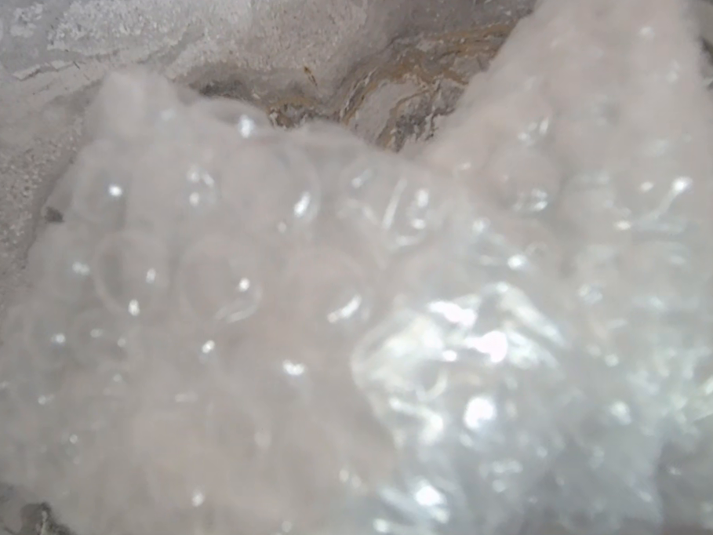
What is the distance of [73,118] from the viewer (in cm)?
14.1

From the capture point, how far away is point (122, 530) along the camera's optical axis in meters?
0.08

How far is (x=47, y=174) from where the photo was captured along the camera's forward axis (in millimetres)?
138

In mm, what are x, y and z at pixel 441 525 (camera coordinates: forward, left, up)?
(77, -11, -34)

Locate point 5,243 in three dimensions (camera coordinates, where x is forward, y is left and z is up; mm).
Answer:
(132, 96, 6)

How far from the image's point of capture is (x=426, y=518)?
0.251 feet

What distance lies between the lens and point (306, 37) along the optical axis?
0.542ft

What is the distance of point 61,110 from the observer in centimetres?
14.0

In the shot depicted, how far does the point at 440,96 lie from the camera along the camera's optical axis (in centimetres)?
17.7

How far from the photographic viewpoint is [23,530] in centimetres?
12.7

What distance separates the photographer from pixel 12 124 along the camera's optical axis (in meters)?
0.14
